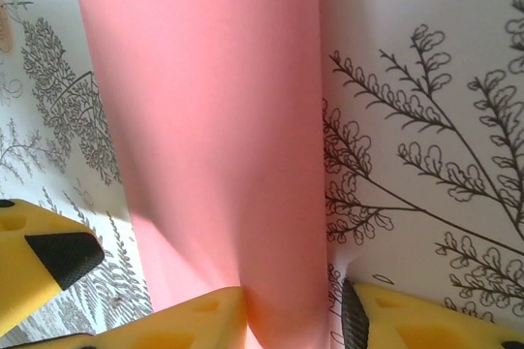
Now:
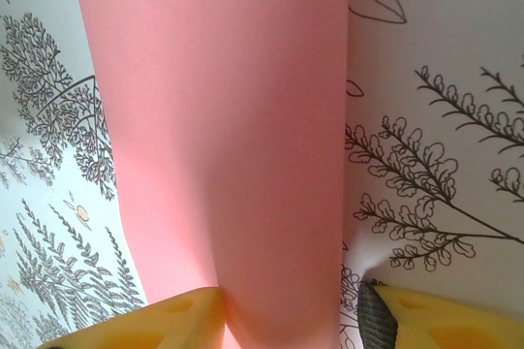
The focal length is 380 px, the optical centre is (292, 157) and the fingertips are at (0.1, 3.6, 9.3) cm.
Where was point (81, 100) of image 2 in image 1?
[82, 94]
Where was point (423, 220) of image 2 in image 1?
[349, 195]
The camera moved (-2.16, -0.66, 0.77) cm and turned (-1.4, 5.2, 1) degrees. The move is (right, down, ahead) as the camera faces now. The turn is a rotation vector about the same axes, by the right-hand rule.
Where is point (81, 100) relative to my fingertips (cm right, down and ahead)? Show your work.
In image 1: (82, 94)
Lens distortion: small
Corrected for the turn = (82, 94) rotated by (1.4, -5.2, -1) degrees = (32, 85)
Disparity in x = 32 - 81 = -49 px
Pixels from centre = 32 - 292 = -260 px
Depth = (focal length * move right - pixels from centre * move ahead) / disparity = (380 * (-2.16) - (-260) * 0.77) / (-49) = (-820.8 - (-200.2)) / (-49) = -620.6 / (-49) = 12.7 cm
Right of the camera = (x - centre x) * depth / focal length = (81 - 292) * 12.7 / 380 = -7.1 cm
Down from the camera = (y - centre y) * depth / focal length = (100 - 157) * 12.7 / 380 = -1.9 cm
From the fingertips = (right, down, depth) - fingertips = (-7.1, -1.9, 12.7) - (0.1, 3.6, 9.3) = (-7.2, -5.5, 3.4) cm
Would closing now pinch that exact spot? no
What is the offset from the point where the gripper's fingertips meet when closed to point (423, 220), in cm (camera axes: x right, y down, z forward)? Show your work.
In image 1: (349, 195)
Lens distortion: small
Corrected for the turn = (349, 195) rotated by (1.4, -5.2, -1) degrees = (315, 185)
Disparity in x = 315 - 423 = -108 px
Pixels from centre = 315 - 292 = 23 px
Depth = (focal length * move right - pixels from centre * move ahead) / disparity = (380 * (-2.16) - 23 * 0.77) / (-108) = (-820.8 - 17.71) / (-108) = -838.51 / (-108) = 7.8 cm
Right of the camera = (x - centre x) * depth / focal length = (423 - 292) * 7.8 / 380 = 2.7 cm
Down from the camera = (y - centre y) * depth / focal length = (220 - 157) * 7.8 / 380 = 1.3 cm
From the fingertips = (right, down, depth) - fingertips = (2.7, 1.3, 7.8) - (0.1, 3.6, 9.3) = (2.6, -2.3, -1.5) cm
Would closing now pinch that exact spot? no
